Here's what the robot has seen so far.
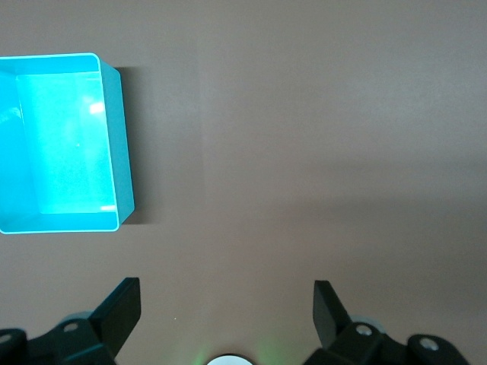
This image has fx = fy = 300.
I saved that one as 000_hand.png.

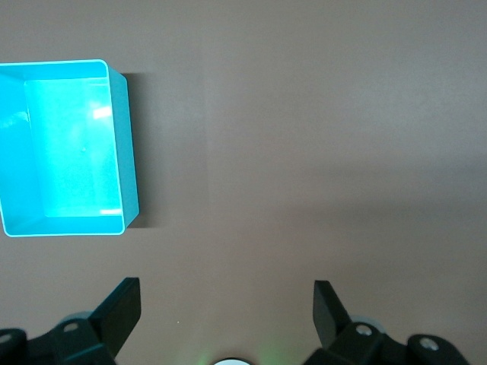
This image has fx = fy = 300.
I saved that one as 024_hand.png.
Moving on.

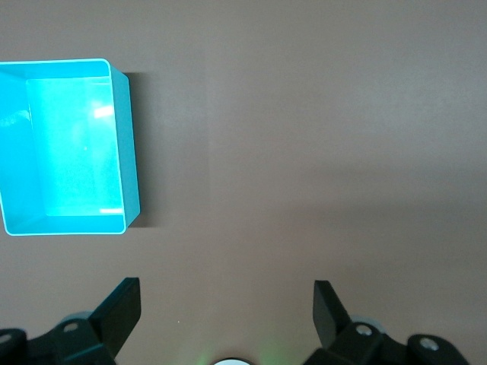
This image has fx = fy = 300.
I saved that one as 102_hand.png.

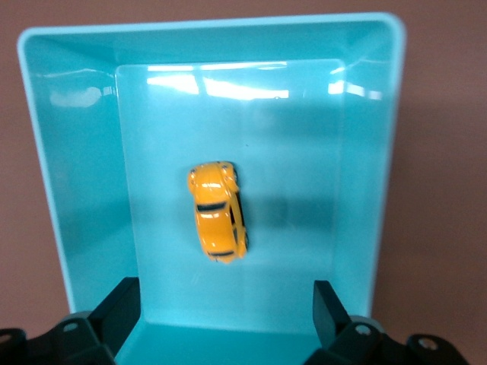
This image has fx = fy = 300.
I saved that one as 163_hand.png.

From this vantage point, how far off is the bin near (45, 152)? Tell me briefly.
Roughly 21.5 centimetres from the viewpoint.

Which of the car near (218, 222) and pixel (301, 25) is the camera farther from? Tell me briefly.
The car near (218, 222), I'd say.

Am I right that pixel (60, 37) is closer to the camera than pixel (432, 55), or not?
yes

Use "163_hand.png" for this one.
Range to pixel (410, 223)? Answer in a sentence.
It's about 29.3 centimetres away.

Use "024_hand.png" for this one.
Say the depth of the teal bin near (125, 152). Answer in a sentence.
The teal bin near (125, 152) sits about 58.9 centimetres away.

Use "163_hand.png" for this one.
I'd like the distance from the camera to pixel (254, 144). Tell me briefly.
28.8 centimetres from the camera.

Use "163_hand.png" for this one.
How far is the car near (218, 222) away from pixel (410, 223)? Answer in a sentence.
I'd say 19.1 centimetres.

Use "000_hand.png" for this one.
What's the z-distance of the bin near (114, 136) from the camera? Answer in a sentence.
The bin near (114, 136) sits about 55.7 centimetres away.

